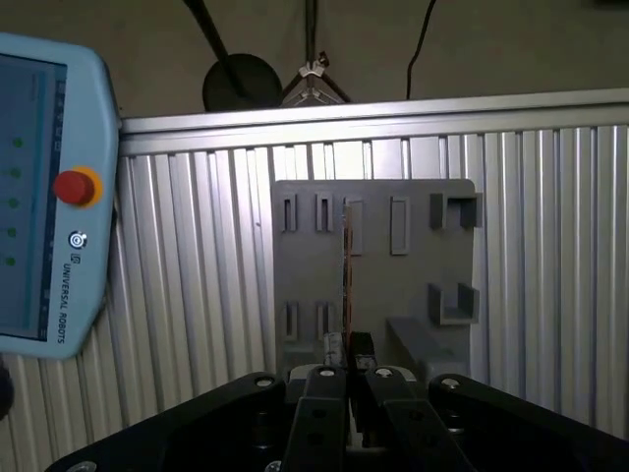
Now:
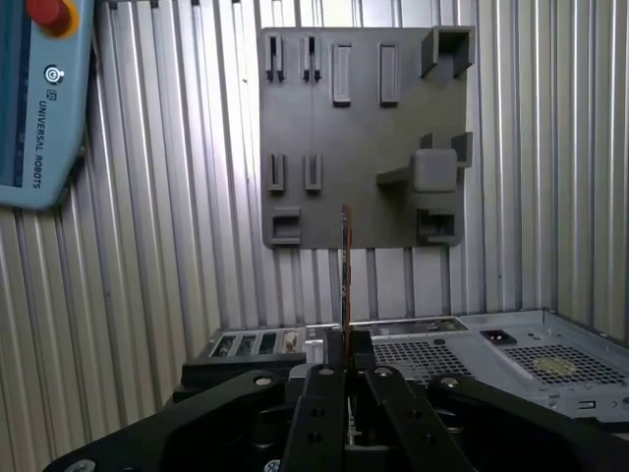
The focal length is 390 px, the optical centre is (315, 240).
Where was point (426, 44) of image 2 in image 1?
[434, 200]
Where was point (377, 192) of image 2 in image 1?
[386, 336]
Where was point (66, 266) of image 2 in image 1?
[87, 401]
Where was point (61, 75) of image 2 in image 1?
[84, 240]
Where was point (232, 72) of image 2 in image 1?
[246, 216]
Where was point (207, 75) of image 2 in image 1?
[223, 223]
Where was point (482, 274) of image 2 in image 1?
hidden
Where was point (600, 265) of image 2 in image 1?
[602, 397]
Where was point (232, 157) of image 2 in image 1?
[247, 300]
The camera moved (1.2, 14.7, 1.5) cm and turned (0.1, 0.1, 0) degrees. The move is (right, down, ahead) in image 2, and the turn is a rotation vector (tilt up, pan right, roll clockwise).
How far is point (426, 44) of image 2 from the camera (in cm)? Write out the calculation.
Match in image 1: (434, 200)
Lens distortion: small
Without the rotation = (434, 200) rotated by (-0.1, -0.1, 0) degrees = (433, 201)
Disparity in y = 201 − 44 = 157 px
Pixels from centre = 201 − 240 = -39 px
Depth = (focal length × move down − pixels from centre × move ahead) / disparity = (390 × 14.7 − (-39) × 1.5) / 157 = (5733 − (-58.5)) / 157 = 5791.5 / 157 = 36.9 cm
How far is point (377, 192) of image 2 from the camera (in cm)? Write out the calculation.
Match in image 1: (386, 336)
Lens distortion: small
Without the rotation = (386, 336) rotated by (-0.1, -0.1, 0) degrees = (385, 337)
Disparity in y = 337 − 192 = 145 px
Pixels from centre = 337 − 240 = 97 px
Depth = (focal length × move down − pixels from centre × move ahead) / disparity = (390 × 14.7 − 97 × 1.5) / 145 = (5733 − 145.5) / 145 = 5587.5 / 145 = 38.5 cm
